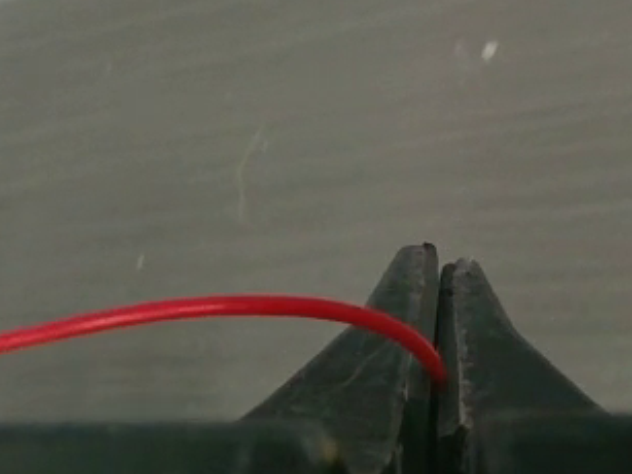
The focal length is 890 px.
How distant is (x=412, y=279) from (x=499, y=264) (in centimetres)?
34.4

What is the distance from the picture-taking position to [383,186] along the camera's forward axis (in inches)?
20.06

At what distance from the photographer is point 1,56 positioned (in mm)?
706

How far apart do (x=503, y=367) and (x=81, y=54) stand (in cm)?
61.4

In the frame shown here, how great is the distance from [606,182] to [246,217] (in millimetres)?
224

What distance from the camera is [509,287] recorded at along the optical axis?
18.09 inches

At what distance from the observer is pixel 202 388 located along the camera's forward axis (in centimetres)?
55.3

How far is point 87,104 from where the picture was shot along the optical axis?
64.9 centimetres

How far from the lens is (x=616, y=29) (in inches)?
17.70

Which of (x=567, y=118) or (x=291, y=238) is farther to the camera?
(x=291, y=238)

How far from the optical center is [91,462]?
0.119 ft

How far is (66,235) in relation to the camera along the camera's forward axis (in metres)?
0.63

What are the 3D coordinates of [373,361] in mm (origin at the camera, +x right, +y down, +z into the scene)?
(7, 13, 98)

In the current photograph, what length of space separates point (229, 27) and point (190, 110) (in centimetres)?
6.0

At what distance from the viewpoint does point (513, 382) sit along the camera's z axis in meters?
0.09

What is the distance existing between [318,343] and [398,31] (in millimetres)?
187

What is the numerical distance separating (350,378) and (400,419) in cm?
1.3

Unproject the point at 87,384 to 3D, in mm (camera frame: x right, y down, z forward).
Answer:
(-141, 92, 601)

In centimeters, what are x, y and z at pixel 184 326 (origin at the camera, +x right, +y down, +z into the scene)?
(-7.7, 5.4, 56.8)
